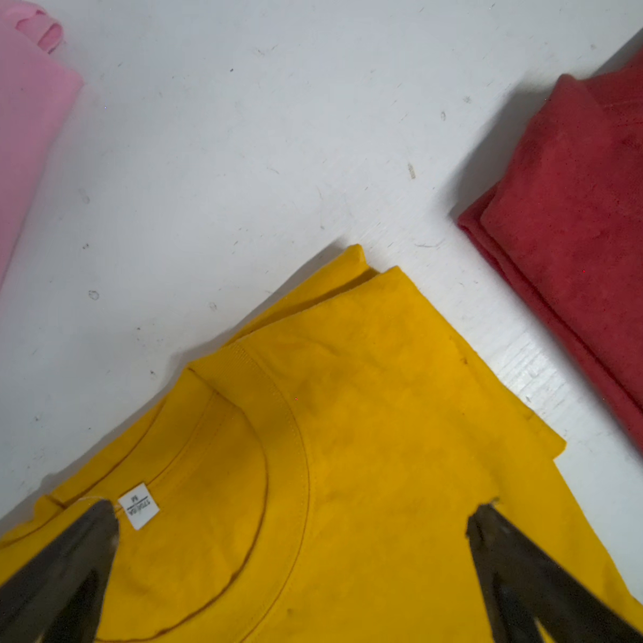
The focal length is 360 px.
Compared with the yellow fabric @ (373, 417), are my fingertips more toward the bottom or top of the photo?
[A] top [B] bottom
B

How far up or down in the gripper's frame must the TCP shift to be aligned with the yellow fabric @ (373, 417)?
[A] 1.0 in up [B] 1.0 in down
B

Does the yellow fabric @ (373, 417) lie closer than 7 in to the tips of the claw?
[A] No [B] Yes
B

